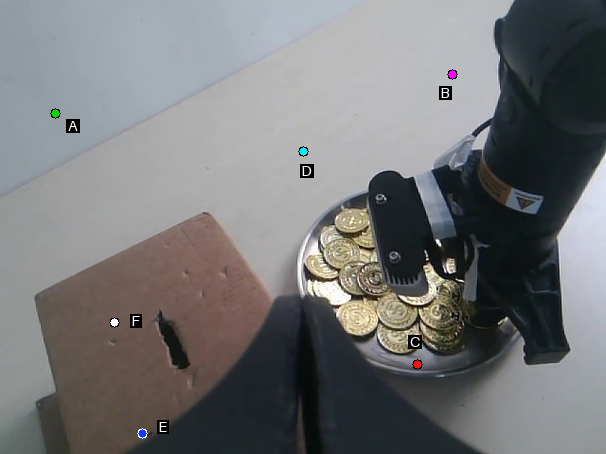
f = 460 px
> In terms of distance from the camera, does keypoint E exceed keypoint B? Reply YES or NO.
NO
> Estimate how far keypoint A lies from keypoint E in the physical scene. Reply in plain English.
Around 45.7 cm, point to point.
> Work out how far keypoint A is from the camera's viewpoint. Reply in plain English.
57.4 cm from the camera.
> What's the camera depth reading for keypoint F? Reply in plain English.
The depth is 29.7 cm.
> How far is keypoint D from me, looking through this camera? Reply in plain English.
That's 57.1 cm.
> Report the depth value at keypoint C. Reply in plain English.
Approximately 36.1 cm.
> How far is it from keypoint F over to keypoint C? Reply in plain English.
22.3 cm
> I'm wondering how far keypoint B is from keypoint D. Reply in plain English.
Best guess: 25.4 cm.
